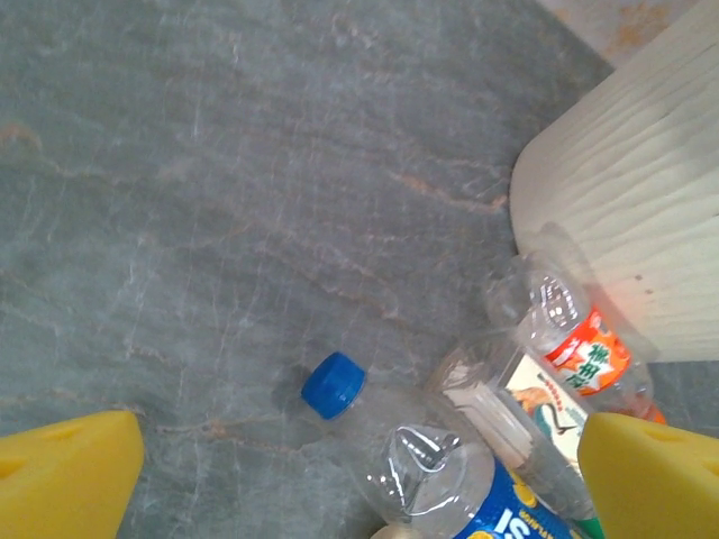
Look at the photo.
<question>For a 17 millimeters opening, is the blue cap near x=334, y=386 narrow enough? (yes/no)</question>
<answer>no</answer>
<question>In this picture, how far from the camera is the blue cap near x=334, y=386? Use millimeters. A rough figure will do.</question>
<answer>206</answer>
<question>Please report the distance between the lens and the blue-labelled bottle near x=449, y=483. Use millimeters. A rough figure will do.</question>
<answer>204</answer>
